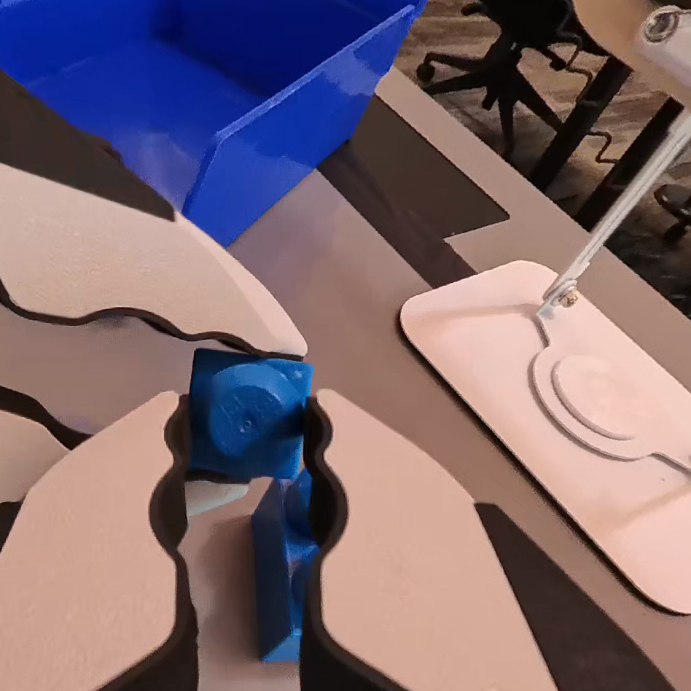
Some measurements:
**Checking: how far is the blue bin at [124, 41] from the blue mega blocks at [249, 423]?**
Roughly 45.9 cm.

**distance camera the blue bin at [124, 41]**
Roughly 48.2 cm.

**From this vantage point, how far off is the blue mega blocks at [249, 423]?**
Roughly 13.1 cm.

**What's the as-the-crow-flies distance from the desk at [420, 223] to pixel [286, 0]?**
Roughly 19.3 cm.

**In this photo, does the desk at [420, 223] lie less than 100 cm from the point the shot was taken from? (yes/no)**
Yes.

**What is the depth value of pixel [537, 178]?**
Roughly 212.1 cm.

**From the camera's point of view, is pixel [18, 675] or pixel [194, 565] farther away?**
Pixel [194, 565].

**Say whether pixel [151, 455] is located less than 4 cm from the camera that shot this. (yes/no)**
No.

